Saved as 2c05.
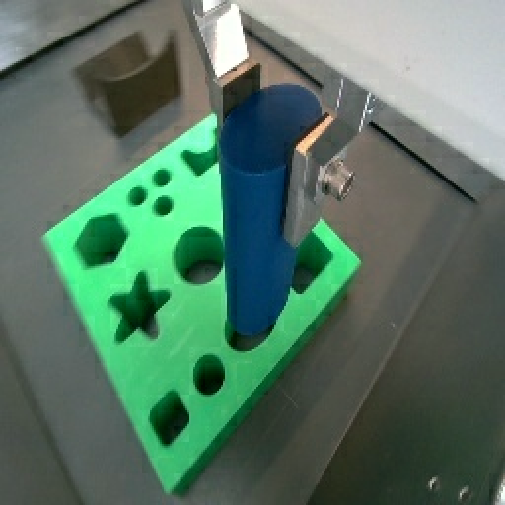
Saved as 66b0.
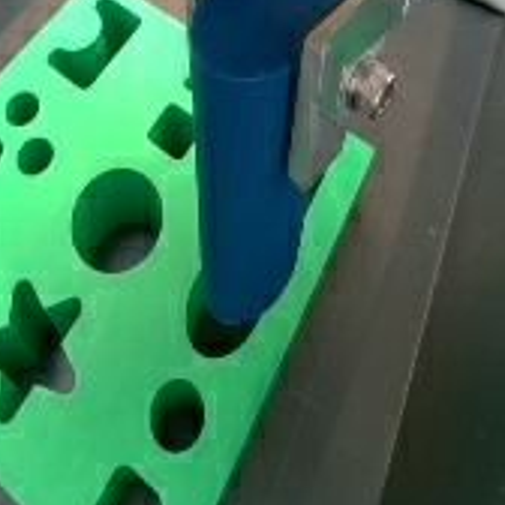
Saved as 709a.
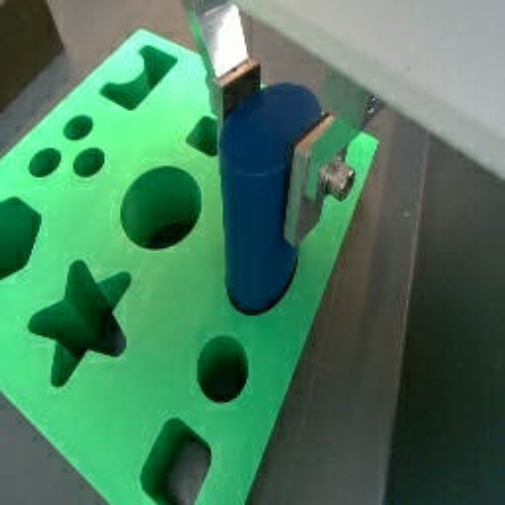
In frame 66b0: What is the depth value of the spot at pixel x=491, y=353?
9.6 inches
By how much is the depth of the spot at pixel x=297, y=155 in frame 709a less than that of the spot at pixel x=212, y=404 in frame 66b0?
5.0 inches
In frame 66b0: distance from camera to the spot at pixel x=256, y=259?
6.3 inches
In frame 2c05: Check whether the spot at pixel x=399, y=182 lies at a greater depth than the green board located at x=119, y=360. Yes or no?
Yes
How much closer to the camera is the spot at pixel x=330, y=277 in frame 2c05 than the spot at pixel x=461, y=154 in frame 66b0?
2.5 inches
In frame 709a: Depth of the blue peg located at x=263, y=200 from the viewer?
4.9 inches
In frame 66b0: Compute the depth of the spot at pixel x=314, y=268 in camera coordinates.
10.4 inches
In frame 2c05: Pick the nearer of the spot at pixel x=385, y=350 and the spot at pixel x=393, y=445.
The spot at pixel x=393, y=445
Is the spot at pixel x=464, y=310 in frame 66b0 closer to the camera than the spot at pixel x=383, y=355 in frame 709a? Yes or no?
No
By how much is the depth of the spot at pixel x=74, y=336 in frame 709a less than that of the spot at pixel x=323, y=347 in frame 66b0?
4.3 inches
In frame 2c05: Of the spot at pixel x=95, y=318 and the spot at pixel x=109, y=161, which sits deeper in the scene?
The spot at pixel x=109, y=161
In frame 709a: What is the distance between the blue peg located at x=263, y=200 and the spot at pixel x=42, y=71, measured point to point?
13.8 inches
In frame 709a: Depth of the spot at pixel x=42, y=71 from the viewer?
13.5 inches
